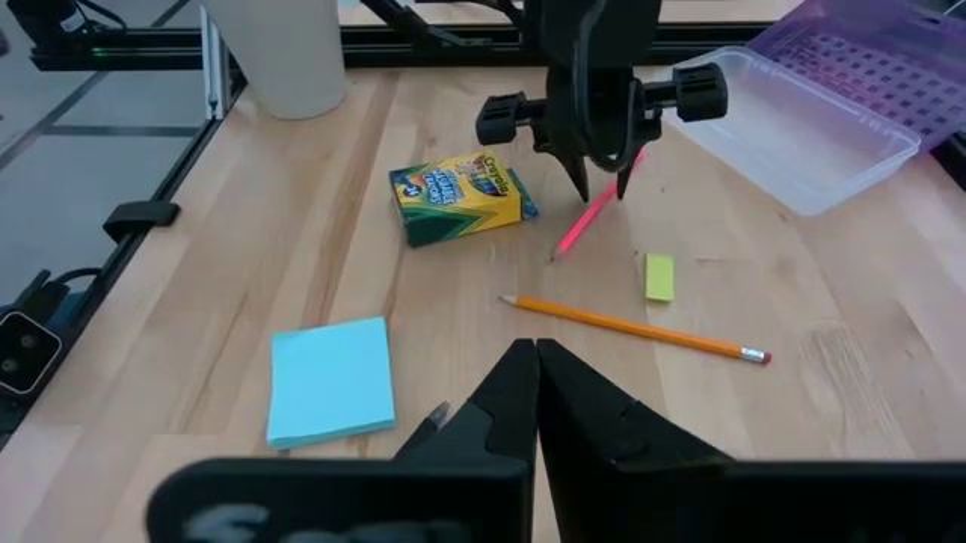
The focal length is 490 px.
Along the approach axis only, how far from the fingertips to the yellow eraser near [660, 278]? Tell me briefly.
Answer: 25.1 cm along the approach axis.
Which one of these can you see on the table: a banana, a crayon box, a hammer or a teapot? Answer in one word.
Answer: Crayons
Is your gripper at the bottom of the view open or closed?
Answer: Your question is about the gripper nearest the camera, and it looks closed.
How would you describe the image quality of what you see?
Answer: Well lit, slightly soft
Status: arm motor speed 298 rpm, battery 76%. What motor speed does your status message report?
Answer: 298 rpm
